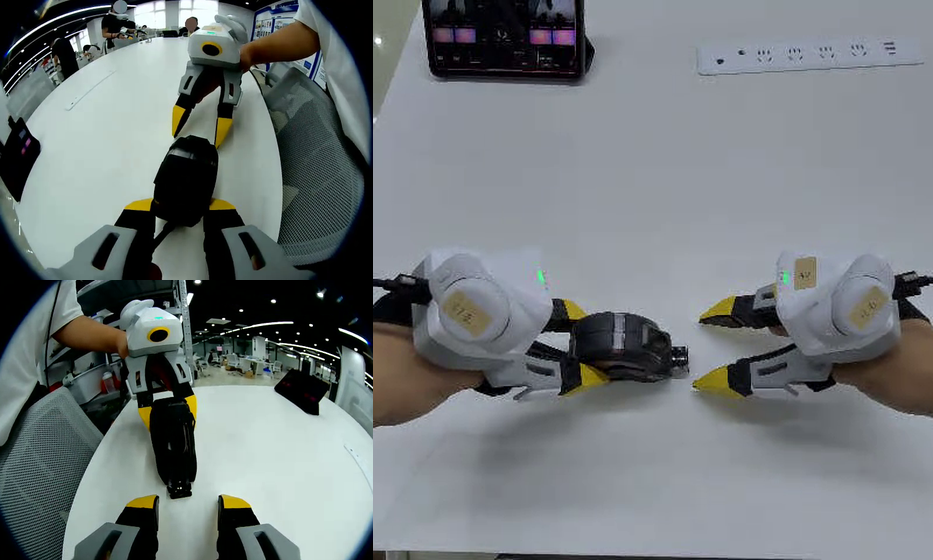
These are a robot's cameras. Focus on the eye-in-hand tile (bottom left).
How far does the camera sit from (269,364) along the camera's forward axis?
12.447 feet

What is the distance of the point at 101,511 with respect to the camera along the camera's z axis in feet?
0.35

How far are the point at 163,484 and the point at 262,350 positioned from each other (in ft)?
20.73

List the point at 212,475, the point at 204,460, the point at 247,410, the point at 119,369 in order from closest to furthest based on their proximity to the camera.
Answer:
the point at 212,475 < the point at 204,460 < the point at 247,410 < the point at 119,369

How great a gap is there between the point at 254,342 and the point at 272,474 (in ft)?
20.62

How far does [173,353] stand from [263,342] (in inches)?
245.68

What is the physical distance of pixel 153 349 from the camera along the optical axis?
0.16 m

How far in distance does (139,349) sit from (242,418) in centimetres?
24.6

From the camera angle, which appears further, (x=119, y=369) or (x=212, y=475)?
(x=119, y=369)

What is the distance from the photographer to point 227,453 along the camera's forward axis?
18.6 centimetres

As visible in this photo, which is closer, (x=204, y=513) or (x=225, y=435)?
(x=204, y=513)

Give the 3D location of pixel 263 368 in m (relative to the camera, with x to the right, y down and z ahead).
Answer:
(2.677, -1.868, 3.722)

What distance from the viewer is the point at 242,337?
4736 mm

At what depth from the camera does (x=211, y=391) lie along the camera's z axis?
46.0 centimetres

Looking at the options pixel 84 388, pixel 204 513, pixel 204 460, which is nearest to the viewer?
pixel 204 513

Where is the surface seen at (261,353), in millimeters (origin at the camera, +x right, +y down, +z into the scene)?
(3287, -3017, 4507)

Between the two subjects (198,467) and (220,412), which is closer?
(198,467)

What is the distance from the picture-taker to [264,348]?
170.92 inches

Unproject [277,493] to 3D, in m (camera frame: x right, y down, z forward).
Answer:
(0.112, 0.087, 0.110)

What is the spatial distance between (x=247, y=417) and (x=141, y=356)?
249 mm

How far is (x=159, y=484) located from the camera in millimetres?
149

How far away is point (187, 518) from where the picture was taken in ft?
0.35

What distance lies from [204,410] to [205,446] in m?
0.13
